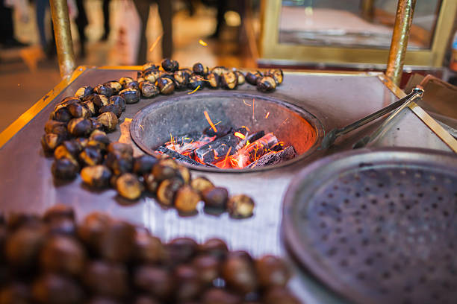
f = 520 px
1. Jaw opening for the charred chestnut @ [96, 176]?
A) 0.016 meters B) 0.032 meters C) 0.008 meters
B
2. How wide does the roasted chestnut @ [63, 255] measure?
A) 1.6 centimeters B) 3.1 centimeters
B
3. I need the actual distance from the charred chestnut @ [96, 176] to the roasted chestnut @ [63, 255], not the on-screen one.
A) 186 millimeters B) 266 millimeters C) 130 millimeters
C
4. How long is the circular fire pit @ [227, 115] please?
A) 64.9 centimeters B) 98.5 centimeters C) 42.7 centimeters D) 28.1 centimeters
D
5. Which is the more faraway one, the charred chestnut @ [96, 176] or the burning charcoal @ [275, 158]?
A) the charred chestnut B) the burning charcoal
B
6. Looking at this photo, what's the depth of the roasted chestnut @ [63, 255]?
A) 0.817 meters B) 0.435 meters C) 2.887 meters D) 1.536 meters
B
